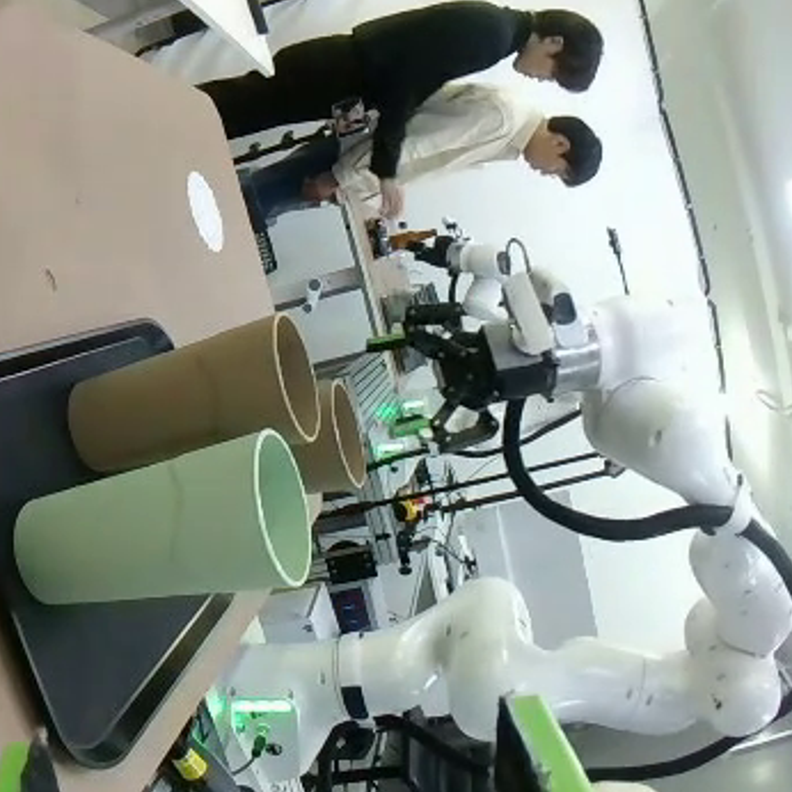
How much is the distance from the mint cup at (207, 520) to the black tray at (104, 662)? Reply in plain English.

A string stretched from the mint cup at (207, 520) to the black tray at (104, 662) would measure 18.3 cm.

How wide is the mint cup at (207, 520), for grasping purposes? Reply in plain English.

The mint cup at (207, 520) is roughly 6.9 cm across.

longest dimension the mint cup at (207, 520)
Reply in plain English.

Along its longest axis, the mint cup at (207, 520) measures 16.6 cm.

Which is the more distant of the mint cup at (207, 520) and the black tray at (104, 662)? Reply in plain English.

Ranking the mint cup at (207, 520) and the black tray at (104, 662) by depth, the farther comes out as the black tray.

